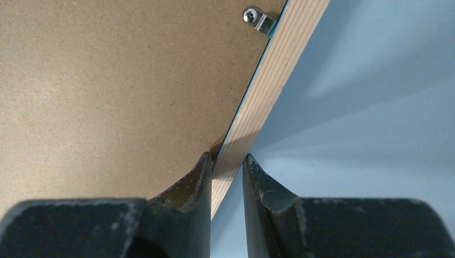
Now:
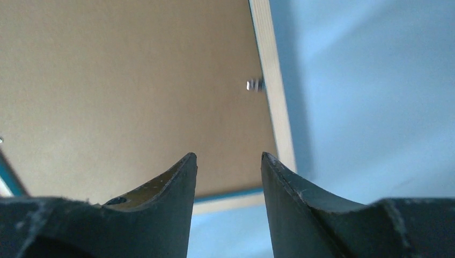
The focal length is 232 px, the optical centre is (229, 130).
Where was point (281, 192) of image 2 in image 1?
on the gripper
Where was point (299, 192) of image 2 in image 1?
on the gripper
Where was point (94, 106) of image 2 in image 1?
out of view
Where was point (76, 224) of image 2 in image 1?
on the gripper
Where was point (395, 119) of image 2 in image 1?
hidden
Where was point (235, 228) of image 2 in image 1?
out of view
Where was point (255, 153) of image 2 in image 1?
hidden
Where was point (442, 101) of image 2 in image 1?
hidden
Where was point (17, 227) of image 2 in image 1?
on the gripper
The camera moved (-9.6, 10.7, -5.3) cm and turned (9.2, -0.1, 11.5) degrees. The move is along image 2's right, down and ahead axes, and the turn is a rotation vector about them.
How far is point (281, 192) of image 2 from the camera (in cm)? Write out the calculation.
Match in image 1: it moves with the camera, so can't triangulate
Depth by eye ≈ 9.0 cm
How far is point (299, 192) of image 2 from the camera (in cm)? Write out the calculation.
Match in image 1: it moves with the camera, so can't triangulate
Depth by eye ≈ 8.2 cm
